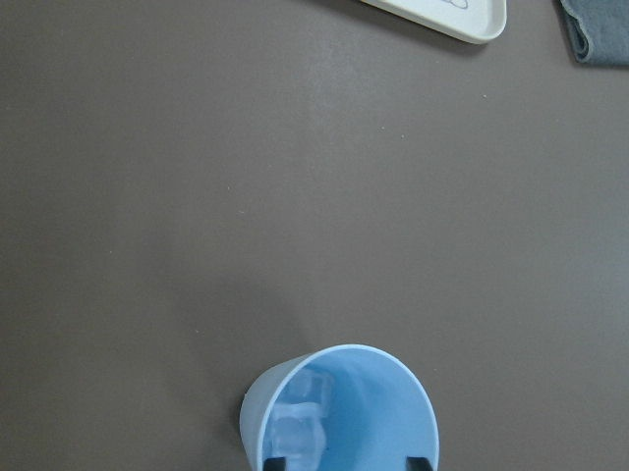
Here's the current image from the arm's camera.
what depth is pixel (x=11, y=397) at Around 20.7 centimetres
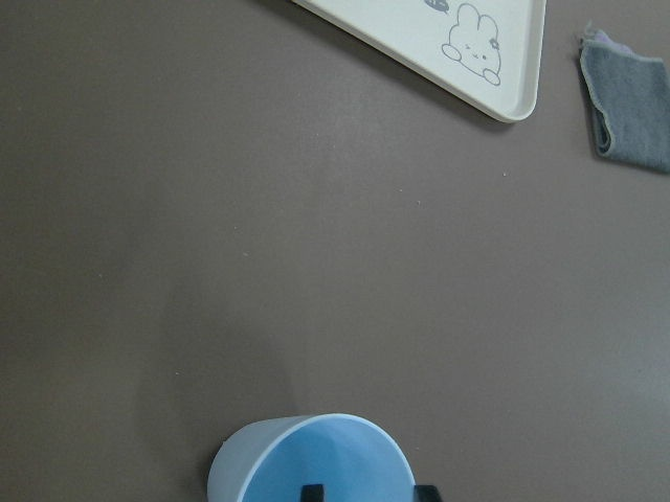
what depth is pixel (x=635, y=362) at Around 39.8 centimetres
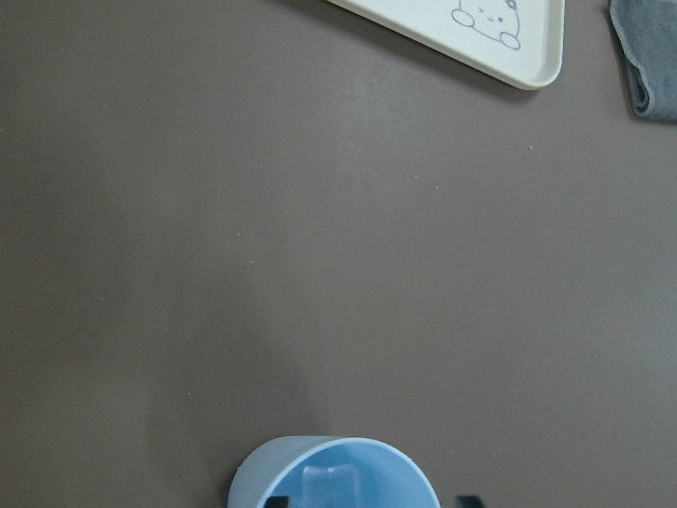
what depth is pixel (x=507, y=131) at Around 34.2 centimetres
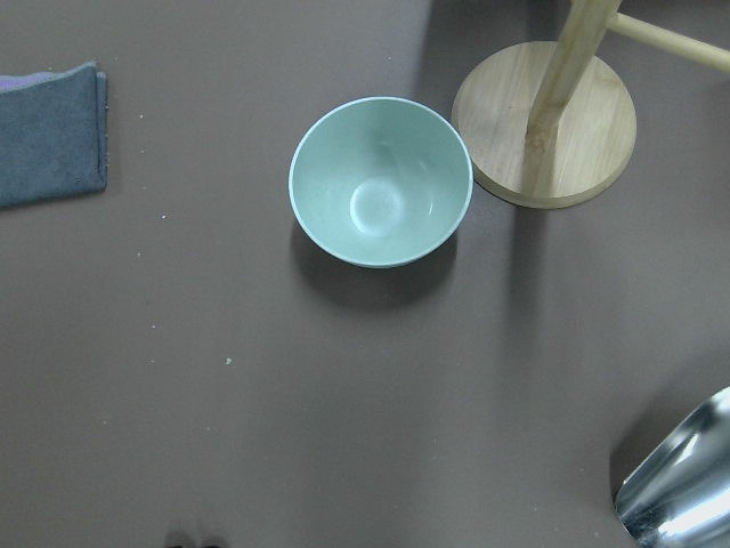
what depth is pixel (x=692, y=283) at Around 40.3 centimetres
